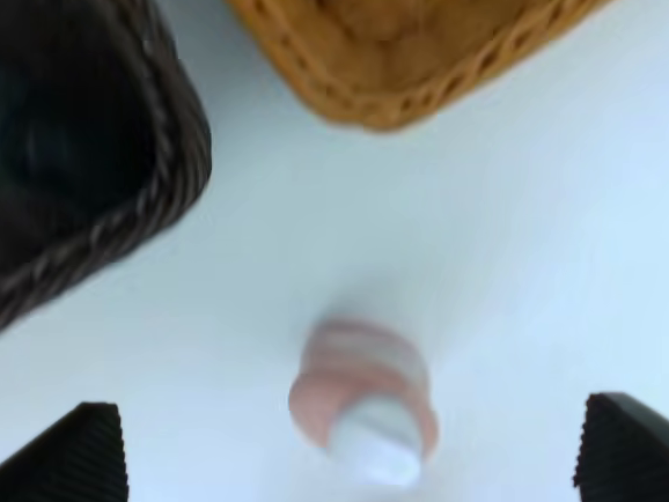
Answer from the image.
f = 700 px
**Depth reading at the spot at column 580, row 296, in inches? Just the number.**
11.6

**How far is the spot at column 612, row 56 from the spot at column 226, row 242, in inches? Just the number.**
6.9

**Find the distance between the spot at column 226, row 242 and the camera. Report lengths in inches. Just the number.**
11.6

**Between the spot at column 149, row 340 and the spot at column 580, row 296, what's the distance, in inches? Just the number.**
7.2

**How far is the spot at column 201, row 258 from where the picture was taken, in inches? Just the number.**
11.6

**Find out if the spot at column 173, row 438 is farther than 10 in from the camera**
Yep.

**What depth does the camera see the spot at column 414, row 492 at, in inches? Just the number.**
11.9

